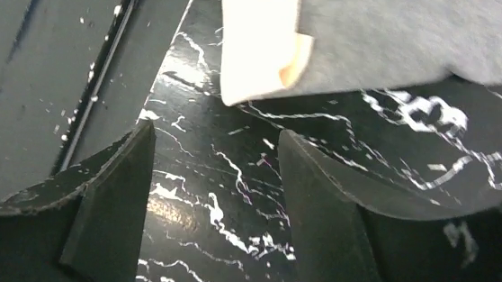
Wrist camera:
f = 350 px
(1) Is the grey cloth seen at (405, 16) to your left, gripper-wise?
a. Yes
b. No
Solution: b. No
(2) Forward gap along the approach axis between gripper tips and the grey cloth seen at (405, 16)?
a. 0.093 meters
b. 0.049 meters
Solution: a. 0.093 meters
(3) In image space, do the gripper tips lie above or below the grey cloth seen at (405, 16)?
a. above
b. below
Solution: b. below
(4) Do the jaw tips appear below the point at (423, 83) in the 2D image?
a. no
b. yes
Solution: b. yes
